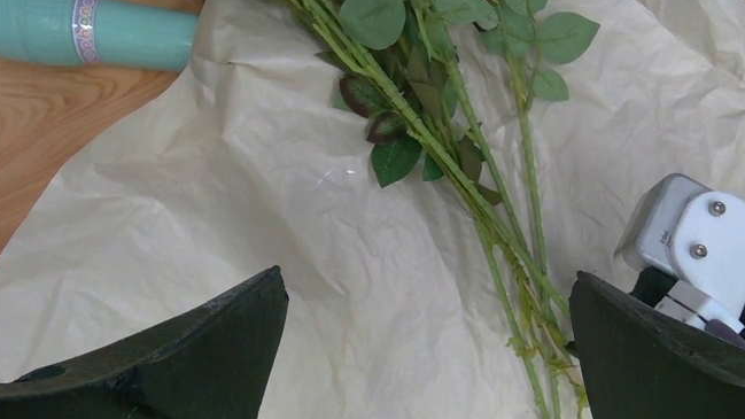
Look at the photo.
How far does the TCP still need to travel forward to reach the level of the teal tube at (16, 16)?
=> 15.0 cm
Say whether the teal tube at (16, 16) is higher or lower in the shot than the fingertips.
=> higher
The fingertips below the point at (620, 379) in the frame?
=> no
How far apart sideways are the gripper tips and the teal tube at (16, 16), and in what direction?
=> left: 20.4 cm
